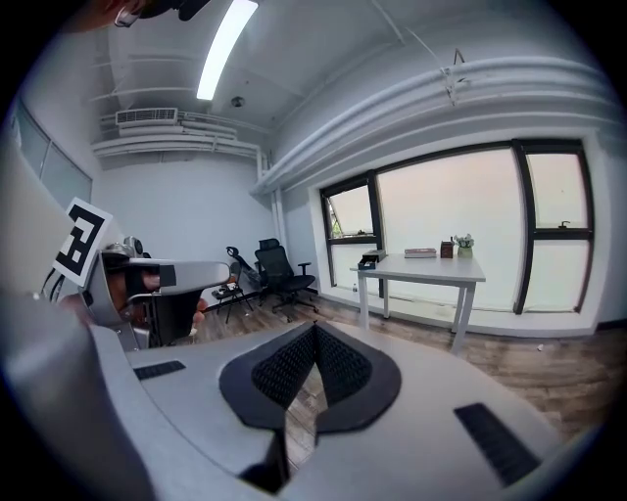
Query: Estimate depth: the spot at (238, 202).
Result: 2442 millimetres
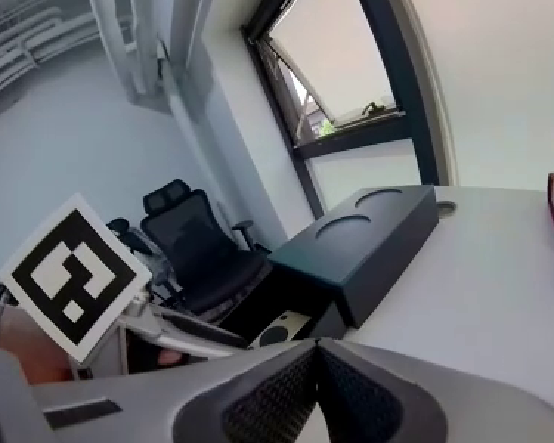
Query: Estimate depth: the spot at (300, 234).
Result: 339 millimetres
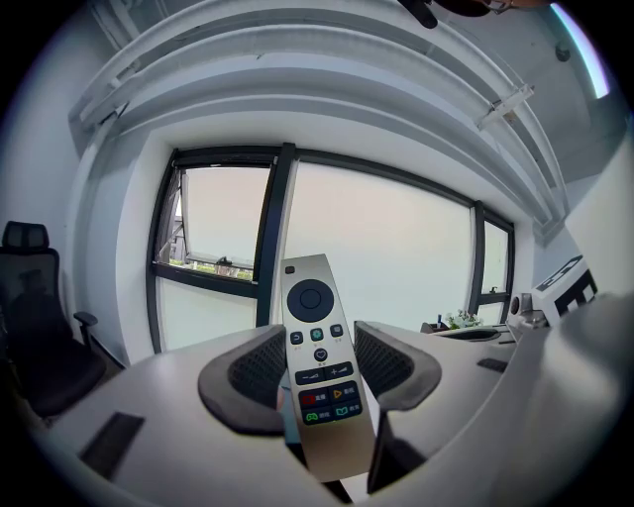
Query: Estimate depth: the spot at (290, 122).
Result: 611 millimetres
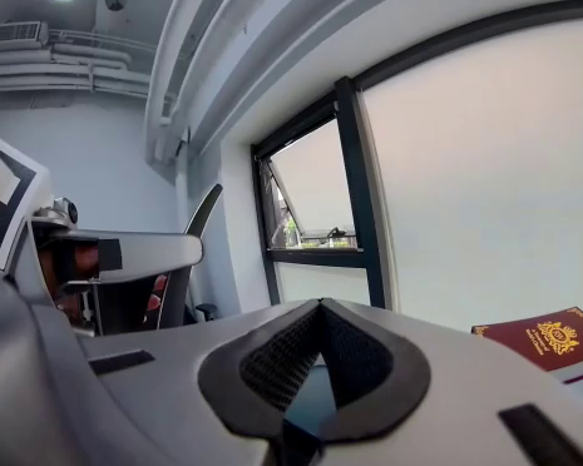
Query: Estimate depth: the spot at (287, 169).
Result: 1425 millimetres
